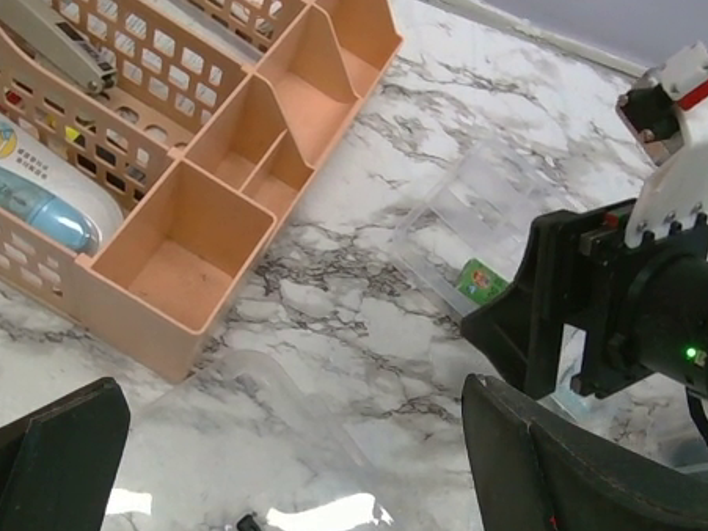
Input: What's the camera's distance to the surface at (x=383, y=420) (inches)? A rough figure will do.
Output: 16 inches
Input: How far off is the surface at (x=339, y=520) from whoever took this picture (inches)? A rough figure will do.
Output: 14 inches
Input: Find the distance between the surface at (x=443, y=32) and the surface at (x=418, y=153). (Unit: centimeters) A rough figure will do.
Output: 15 centimeters
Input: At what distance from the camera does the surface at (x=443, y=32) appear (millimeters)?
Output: 598 millimeters
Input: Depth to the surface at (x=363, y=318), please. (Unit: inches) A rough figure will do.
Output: 17 inches
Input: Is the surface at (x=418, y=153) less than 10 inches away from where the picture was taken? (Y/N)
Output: N
